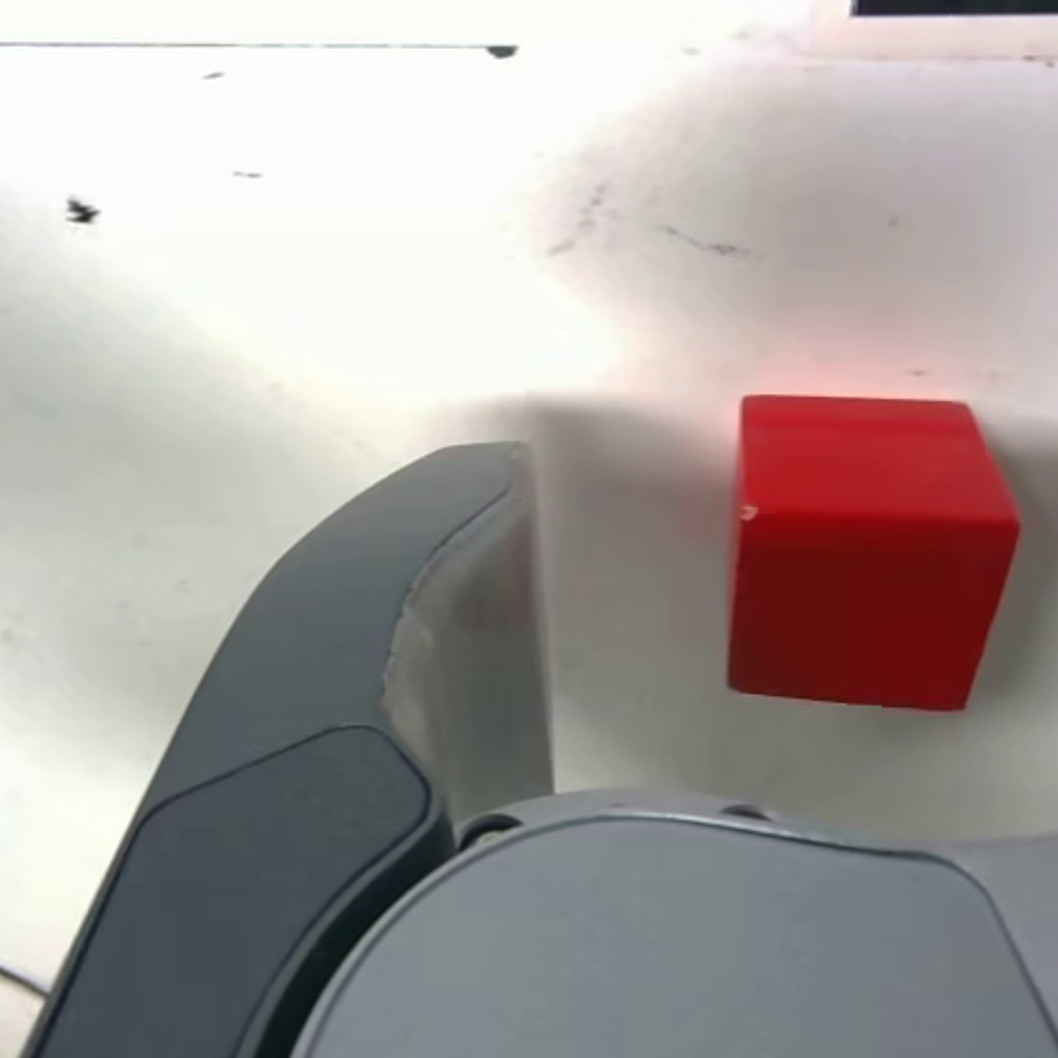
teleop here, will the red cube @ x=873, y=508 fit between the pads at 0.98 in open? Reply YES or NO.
NO.
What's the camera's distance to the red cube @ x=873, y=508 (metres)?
The red cube @ x=873, y=508 is at a depth of 0.127 m.
